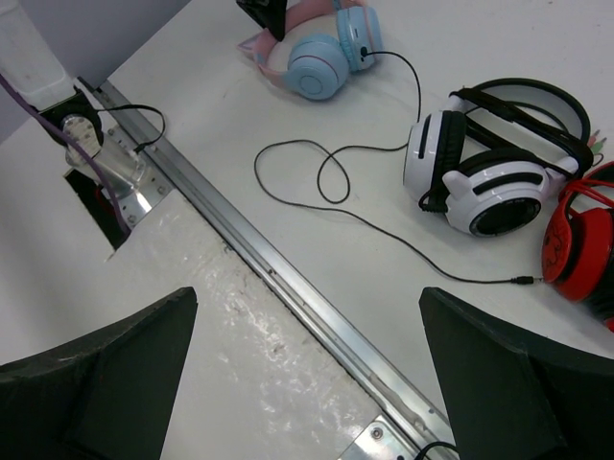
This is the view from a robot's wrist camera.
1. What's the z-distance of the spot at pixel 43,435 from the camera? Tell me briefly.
It's about 2.5in away.
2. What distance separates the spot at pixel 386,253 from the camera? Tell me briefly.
It's 16.9in away.
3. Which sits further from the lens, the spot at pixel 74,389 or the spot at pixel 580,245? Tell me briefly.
The farther one is the spot at pixel 580,245.
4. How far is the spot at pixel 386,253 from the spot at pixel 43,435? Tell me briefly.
Around 15.3in, point to point.
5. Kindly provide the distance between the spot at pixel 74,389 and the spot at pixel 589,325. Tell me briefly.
It comes to 16.4in.
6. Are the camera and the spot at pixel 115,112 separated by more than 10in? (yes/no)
yes
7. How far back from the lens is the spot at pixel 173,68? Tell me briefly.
The spot at pixel 173,68 sits about 26.1in away.
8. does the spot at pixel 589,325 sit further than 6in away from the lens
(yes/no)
yes
